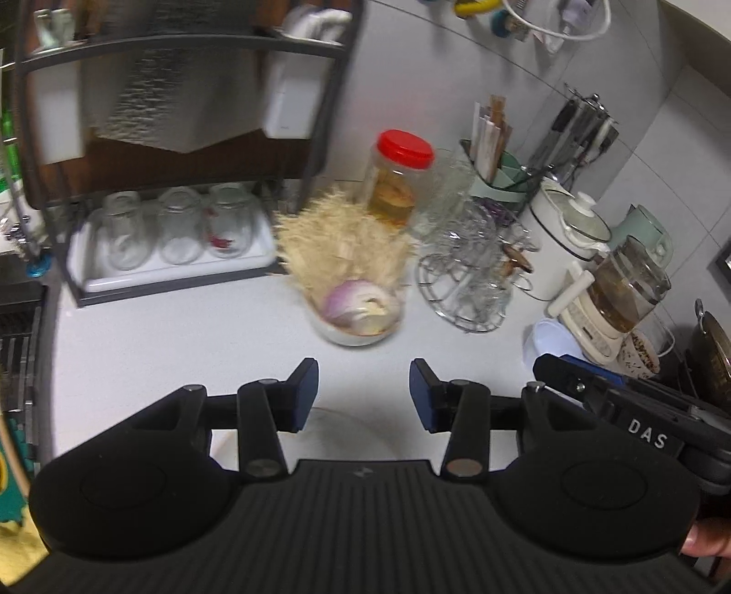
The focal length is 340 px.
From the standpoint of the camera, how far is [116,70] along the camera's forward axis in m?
0.17

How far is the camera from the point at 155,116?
0.23 m

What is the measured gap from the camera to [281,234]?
0.35 meters

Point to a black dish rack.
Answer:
(182,151)

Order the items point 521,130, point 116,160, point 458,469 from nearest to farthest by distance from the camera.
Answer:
1. point 458,469
2. point 116,160
3. point 521,130

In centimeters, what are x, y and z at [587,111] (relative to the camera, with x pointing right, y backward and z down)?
(46.4, -52.9, -36.7)

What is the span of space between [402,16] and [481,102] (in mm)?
235

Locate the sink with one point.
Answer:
(18, 347)

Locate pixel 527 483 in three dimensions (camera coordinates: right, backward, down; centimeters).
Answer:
(3.1, -5.1, 3.7)

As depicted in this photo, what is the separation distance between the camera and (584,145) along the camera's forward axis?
564 millimetres

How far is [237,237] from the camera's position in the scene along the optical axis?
426 mm

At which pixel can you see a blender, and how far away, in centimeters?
(626,288), 51.4 centimeters

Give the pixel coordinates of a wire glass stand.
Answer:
(466,274)

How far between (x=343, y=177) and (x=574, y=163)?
0.50 meters

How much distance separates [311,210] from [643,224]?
925 millimetres

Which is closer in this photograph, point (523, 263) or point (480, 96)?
point (523, 263)

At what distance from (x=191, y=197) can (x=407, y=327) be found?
32.9cm

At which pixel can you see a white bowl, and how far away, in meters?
(352, 331), 0.346 meters

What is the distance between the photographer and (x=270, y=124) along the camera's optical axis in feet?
0.97

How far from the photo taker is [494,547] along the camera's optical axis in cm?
3.9

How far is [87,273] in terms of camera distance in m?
0.32

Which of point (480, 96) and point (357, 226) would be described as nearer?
point (357, 226)

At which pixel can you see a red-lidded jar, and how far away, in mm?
[398,182], 500 mm
